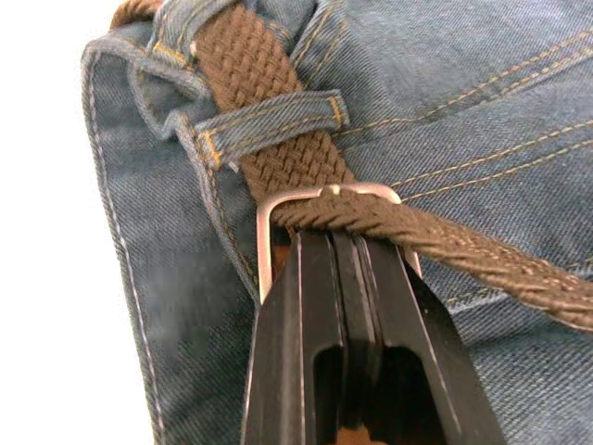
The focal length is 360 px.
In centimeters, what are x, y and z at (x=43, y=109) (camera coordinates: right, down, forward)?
(-10.9, -4.9, 16.1)

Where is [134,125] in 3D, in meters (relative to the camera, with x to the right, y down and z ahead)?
(-0.053, -0.032, 0.124)

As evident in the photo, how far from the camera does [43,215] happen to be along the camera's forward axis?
13.7 centimetres

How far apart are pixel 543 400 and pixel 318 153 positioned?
8.3cm

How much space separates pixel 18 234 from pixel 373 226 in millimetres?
134

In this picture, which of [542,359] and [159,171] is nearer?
[542,359]

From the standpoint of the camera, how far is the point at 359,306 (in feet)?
0.200

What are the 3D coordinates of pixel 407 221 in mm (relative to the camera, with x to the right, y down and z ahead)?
(22, 0, 73)

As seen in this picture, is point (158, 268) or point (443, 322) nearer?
point (443, 322)

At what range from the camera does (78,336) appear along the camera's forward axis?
11.7 centimetres

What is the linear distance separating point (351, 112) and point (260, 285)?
0.226 feet

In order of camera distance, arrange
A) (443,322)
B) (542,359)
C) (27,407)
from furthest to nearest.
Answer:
1. (27,407)
2. (542,359)
3. (443,322)

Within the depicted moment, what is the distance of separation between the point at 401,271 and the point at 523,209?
0.065m

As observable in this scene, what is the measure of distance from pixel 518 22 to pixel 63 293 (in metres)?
0.191

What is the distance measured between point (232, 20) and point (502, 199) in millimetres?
98

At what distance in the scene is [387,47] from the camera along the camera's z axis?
0.432 feet

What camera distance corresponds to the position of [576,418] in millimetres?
86

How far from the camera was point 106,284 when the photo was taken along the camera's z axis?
120 millimetres

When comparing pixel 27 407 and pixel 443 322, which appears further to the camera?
pixel 27 407

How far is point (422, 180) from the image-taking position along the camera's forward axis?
0.368ft

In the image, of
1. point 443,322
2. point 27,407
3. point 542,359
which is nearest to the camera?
point 443,322

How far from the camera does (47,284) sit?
0.126 metres

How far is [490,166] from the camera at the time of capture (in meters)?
0.111
